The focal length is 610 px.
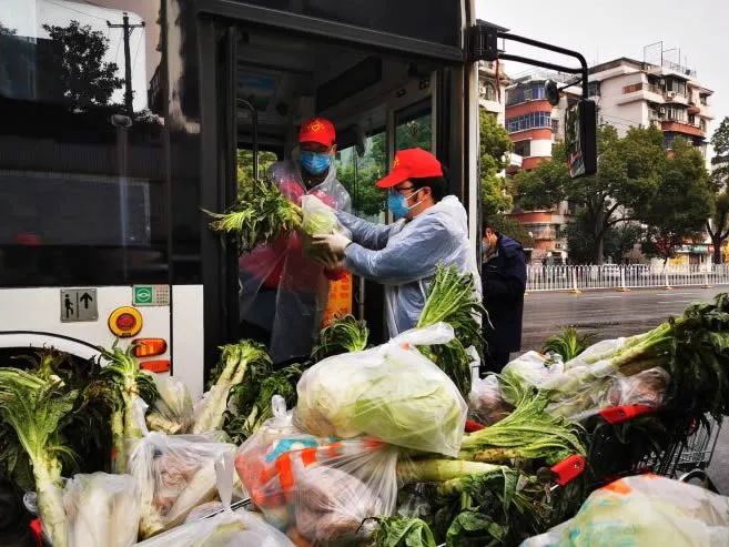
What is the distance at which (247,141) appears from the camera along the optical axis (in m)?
5.35

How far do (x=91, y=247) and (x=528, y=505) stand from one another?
1998 mm

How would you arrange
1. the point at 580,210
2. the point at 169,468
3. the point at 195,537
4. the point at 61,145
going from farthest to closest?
1. the point at 580,210
2. the point at 61,145
3. the point at 169,468
4. the point at 195,537

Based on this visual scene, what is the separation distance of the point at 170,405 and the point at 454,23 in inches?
97.9

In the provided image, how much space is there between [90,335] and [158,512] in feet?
2.82

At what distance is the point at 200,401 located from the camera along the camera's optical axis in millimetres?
2775

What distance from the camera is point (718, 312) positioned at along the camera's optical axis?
86.1 inches

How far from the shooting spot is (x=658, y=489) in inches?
65.3

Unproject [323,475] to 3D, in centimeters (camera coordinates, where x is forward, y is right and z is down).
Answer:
(182, -12, 60)

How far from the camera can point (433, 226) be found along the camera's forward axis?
307cm

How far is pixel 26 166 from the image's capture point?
251 centimetres

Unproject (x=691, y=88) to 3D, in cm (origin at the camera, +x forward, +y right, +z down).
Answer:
(6213, 3357, -1900)

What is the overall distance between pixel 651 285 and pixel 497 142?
10.4 meters

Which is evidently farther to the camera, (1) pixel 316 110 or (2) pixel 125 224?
(1) pixel 316 110

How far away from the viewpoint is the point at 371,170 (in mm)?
4679

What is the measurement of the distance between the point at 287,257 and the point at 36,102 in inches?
62.9

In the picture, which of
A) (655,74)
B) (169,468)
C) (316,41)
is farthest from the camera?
(655,74)

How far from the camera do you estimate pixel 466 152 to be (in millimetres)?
3560

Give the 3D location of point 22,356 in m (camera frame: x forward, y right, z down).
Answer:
(2.32, -1.29, 0.31)

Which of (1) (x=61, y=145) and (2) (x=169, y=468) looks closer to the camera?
(2) (x=169, y=468)

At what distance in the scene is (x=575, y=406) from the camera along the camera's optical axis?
2.39 metres

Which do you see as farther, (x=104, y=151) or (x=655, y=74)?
(x=655, y=74)

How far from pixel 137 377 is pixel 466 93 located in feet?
7.69
